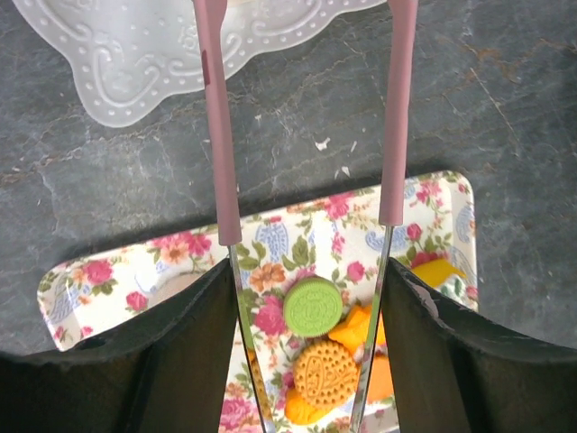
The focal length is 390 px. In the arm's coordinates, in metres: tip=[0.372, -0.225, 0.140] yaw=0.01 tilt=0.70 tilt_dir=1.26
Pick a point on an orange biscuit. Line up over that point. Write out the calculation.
Orange biscuit: at (325, 373)
Where the gripper would land: (266, 208)
Error right in the image ≈ 0.038 m
Error up in the image ≈ -0.125 m
Image right, in the arm's axes = (cos(yaw), sin(yaw)) = (cos(0.01), sin(0.01)) = (1.000, 0.010)
Image up, in the arm's axes = (-sin(yaw), cos(yaw)) = (-0.010, 1.000)
Move = error right × image right + error up × image up = 0.038 × (1.000, 0.010) + (-0.125) × (-0.010, 1.000) = (0.039, -0.125) m
New position = tip + move = (0.372, -0.225) + (0.039, -0.125) = (0.411, -0.350) m
Length of the move = √(0.039² + (-0.125)²) = 0.131 m
Lined up before moving (within 0.02 m)? 0.131 ≥ 0.02, so no
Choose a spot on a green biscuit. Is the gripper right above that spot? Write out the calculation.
Green biscuit: at (313, 306)
Where the gripper would land: (266, 208)
Error right in the image ≈ 0.031 m
Error up in the image ≈ -0.074 m
Image right, in the arm's axes = (cos(yaw), sin(yaw)) = (cos(0.01), sin(0.01)) = (1.000, 0.010)
Image up, in the arm's axes = (-sin(yaw), cos(yaw)) = (-0.010, 1.000)
Move = error right × image right + error up × image up = 0.031 × (1.000, 0.010) + (-0.074) × (-0.010, 1.000) = (0.032, -0.074) m
New position = tip + move = (0.372, -0.225) + (0.032, -0.074) = (0.404, -0.299) m
Length of the move = √(0.032² + (-0.074)²) = 0.081 m
Lined up (within 0.02 m)? 0.081 ≥ 0.02, so no
